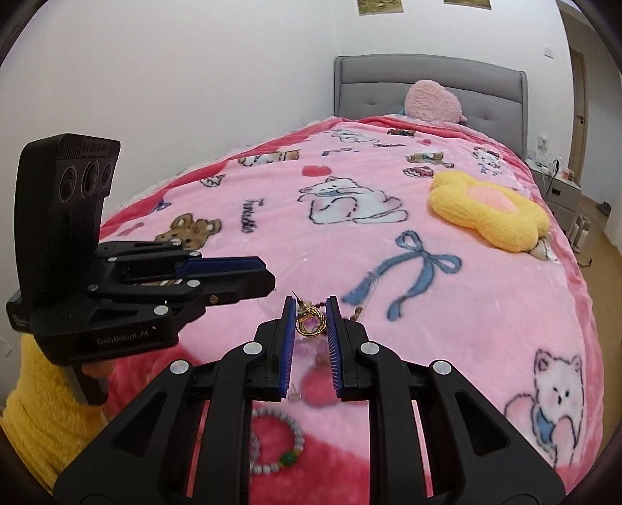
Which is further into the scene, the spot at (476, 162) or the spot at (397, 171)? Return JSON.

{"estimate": "spot at (476, 162)"}

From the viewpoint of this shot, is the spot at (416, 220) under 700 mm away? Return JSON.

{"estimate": true}

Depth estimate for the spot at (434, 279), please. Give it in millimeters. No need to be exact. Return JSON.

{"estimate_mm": 297}

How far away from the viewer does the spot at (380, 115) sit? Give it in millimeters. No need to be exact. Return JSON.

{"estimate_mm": 1533}

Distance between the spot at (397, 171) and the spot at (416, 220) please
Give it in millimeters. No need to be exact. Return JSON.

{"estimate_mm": 303}

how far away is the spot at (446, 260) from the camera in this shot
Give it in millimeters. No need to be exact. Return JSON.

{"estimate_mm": 326}

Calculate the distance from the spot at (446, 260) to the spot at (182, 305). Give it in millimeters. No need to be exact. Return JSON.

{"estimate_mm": 353}

